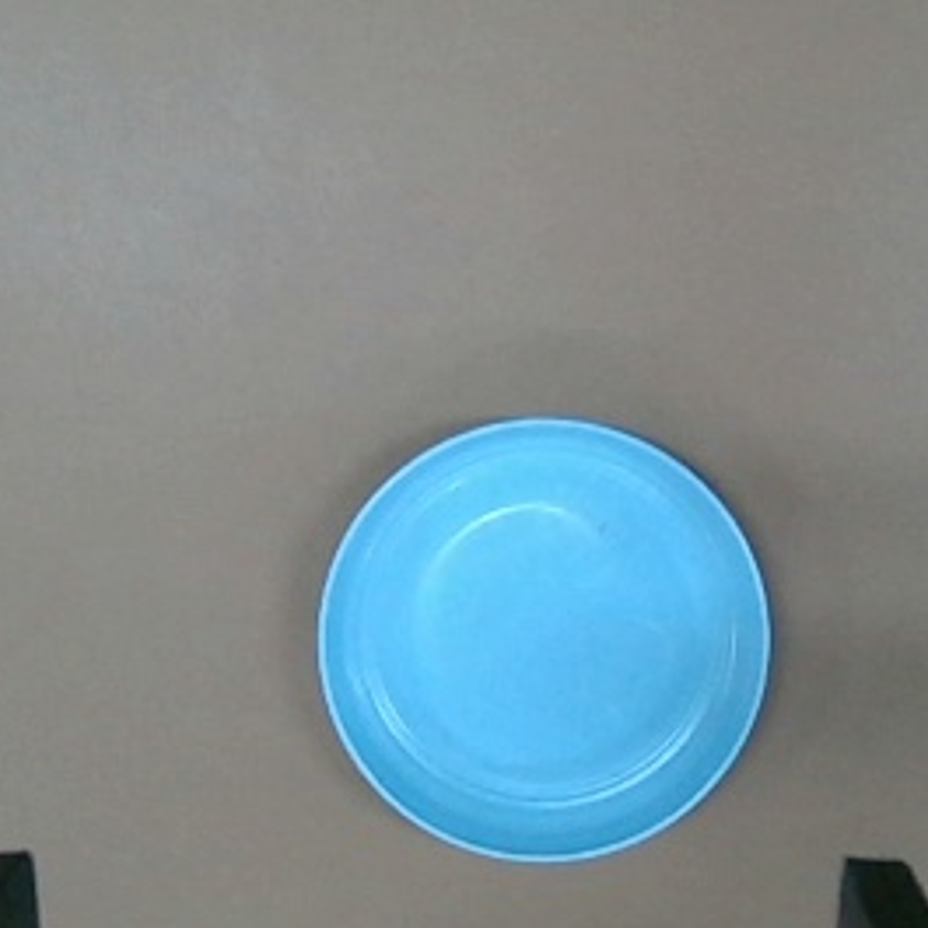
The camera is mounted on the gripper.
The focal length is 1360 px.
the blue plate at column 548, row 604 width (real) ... 8 inches
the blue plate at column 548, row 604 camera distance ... 24 inches
